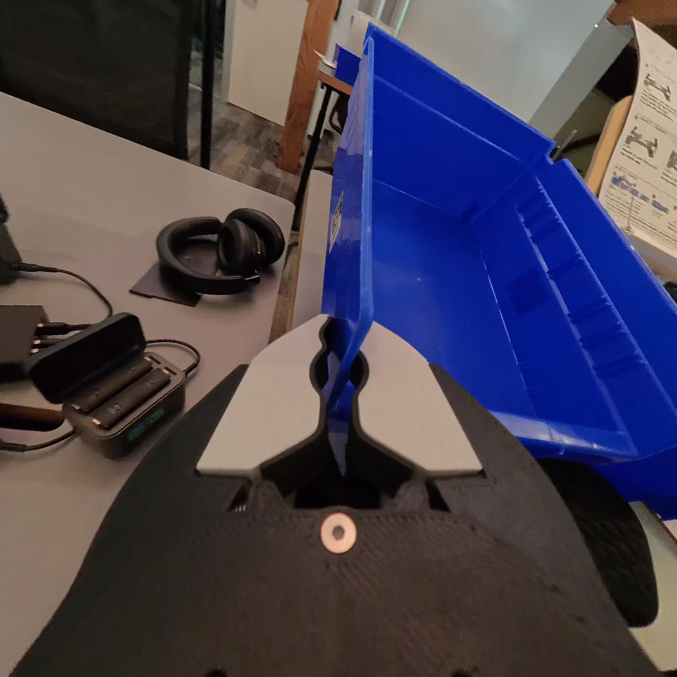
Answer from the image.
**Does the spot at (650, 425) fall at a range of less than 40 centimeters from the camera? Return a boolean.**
true

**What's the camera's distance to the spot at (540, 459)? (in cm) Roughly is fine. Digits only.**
28

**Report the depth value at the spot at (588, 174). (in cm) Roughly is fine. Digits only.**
46

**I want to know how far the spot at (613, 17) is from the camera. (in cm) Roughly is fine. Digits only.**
461

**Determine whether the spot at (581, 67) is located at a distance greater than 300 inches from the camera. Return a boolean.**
false

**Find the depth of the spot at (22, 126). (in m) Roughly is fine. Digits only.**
0.48

